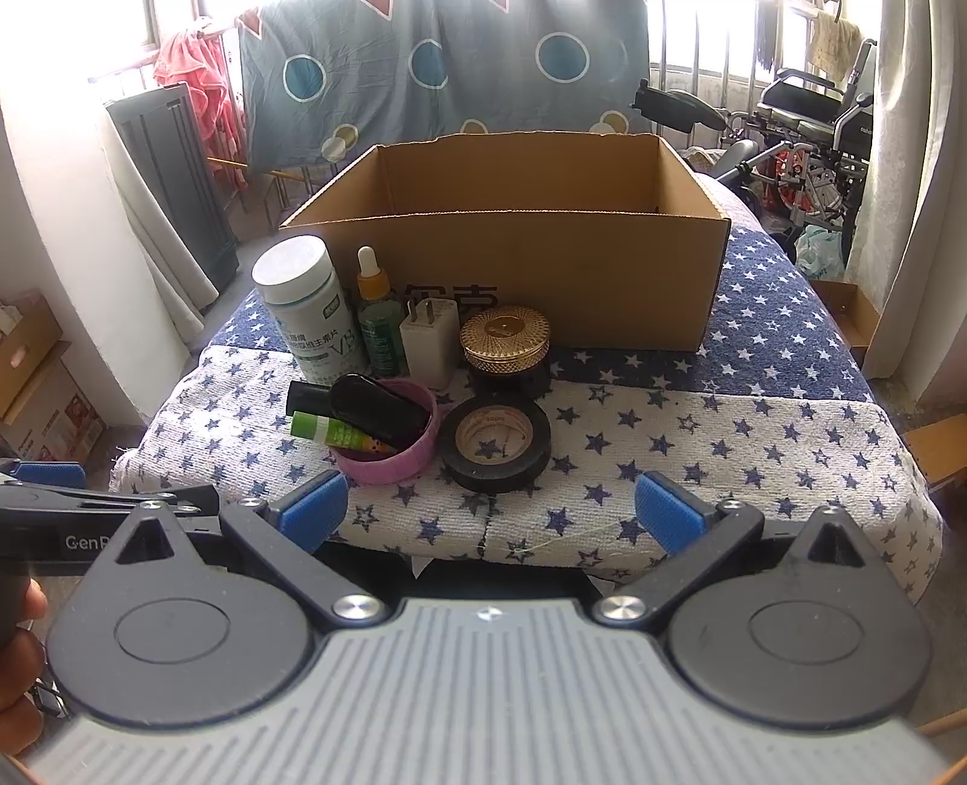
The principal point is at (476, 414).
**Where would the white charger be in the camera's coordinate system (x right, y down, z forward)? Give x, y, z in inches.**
(-1.5, -0.7, 11.6)

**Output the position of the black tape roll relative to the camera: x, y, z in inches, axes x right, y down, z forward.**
(0.2, 1.8, 10.9)

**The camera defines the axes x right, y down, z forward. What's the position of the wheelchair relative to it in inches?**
(37.1, -25.9, 37.6)

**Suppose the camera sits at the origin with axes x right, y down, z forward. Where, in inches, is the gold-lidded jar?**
(0.4, -0.6, 10.9)

